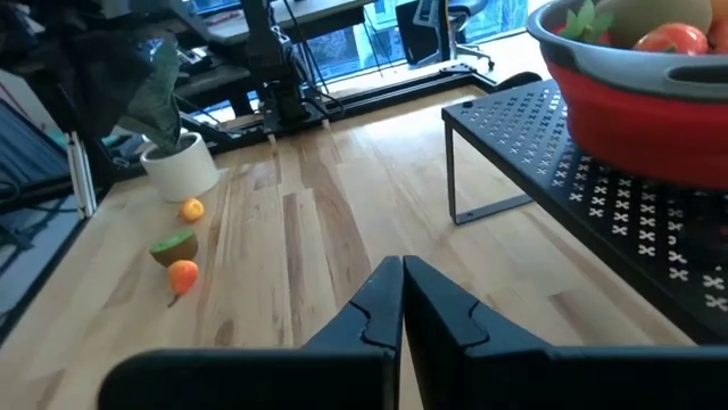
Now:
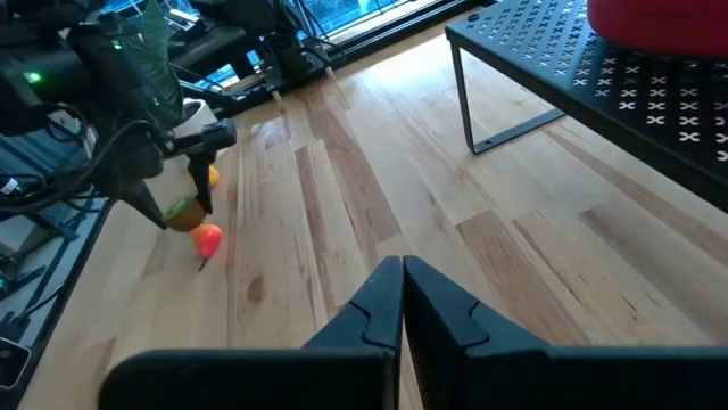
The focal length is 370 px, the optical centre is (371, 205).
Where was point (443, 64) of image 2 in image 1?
[433, 134]
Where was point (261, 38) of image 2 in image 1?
[265, 84]
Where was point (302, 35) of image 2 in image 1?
[304, 86]
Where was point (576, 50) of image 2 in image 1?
[555, 152]
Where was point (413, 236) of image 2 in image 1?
hidden
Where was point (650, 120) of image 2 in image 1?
[615, 229]
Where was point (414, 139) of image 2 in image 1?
[400, 201]
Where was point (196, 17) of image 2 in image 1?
[204, 52]
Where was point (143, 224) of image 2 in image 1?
[115, 251]
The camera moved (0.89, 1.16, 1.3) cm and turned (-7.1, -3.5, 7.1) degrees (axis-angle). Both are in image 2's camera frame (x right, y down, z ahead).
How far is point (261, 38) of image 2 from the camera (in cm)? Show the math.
In image 1: (265, 84)
Lens distortion: small
With the camera's turn undone = (265, 84) rotated by (7.1, 3.5, -7.1) degrees = (267, 47)
Parallax in y = 47 - 38 = 9 px, too small to triangulate
Depth by eye ≈ 65.9 cm
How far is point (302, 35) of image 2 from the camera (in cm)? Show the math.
In image 1: (304, 86)
Lens distortion: small
With the camera's turn undone = (304, 86) rotated by (7.1, 3.5, -7.1) degrees = (307, 43)
Parallax in y = 43 - 35 = 8 px, too small to triangulate
Depth by eye ≈ 72.3 cm
